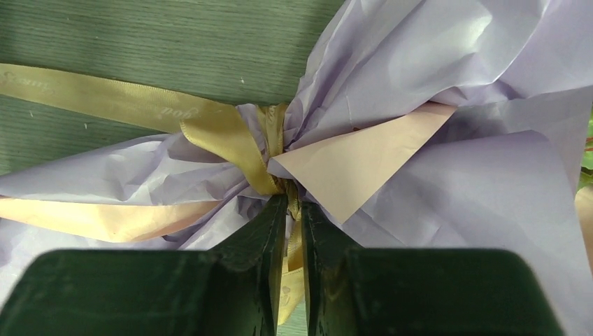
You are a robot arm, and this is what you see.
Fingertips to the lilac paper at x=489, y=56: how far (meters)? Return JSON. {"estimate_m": 0.102}
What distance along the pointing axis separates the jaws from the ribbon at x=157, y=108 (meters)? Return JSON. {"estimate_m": 0.061}
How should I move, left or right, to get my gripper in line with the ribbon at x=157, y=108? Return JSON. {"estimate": "left"}
